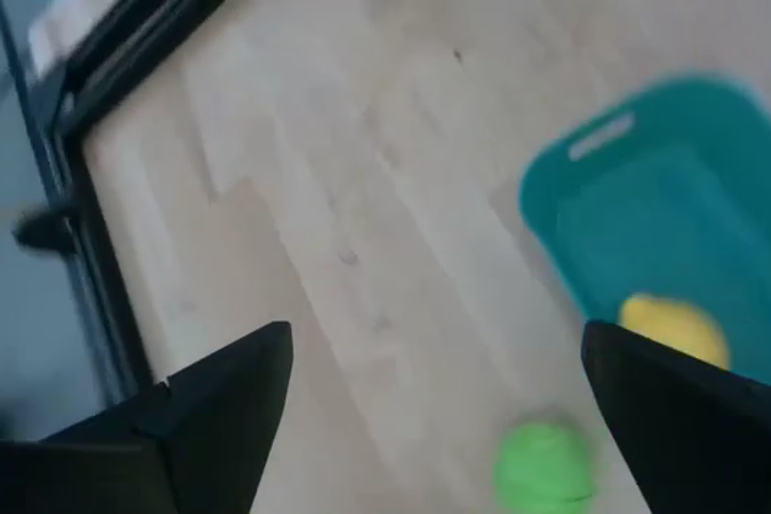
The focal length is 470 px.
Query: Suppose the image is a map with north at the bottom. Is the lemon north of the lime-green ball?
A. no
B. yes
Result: A. no
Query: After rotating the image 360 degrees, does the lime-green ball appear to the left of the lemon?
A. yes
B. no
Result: A. yes
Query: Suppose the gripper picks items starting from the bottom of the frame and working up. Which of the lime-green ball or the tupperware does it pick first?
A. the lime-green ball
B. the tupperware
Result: A. the lime-green ball
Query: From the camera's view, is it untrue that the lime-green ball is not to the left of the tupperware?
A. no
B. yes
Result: B. yes
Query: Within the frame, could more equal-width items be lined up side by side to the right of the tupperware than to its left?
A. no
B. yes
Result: A. no
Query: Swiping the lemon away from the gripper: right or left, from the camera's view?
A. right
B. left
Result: A. right
